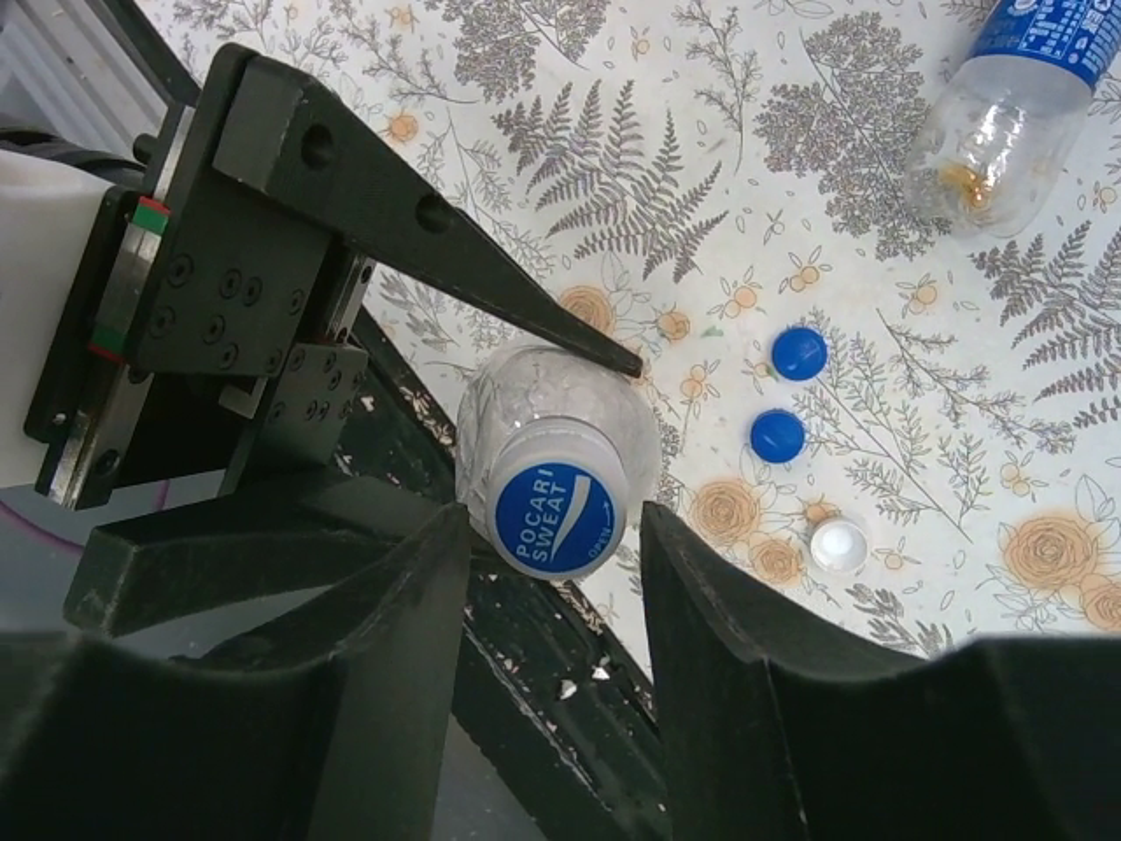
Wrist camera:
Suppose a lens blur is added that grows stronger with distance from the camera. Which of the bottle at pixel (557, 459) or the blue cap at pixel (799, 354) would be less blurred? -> the bottle
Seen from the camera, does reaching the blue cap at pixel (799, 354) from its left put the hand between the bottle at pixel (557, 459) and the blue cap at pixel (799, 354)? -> yes
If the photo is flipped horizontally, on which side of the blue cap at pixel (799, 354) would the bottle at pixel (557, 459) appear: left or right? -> right
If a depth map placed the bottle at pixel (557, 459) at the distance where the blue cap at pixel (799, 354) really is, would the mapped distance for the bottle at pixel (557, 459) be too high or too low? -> too high
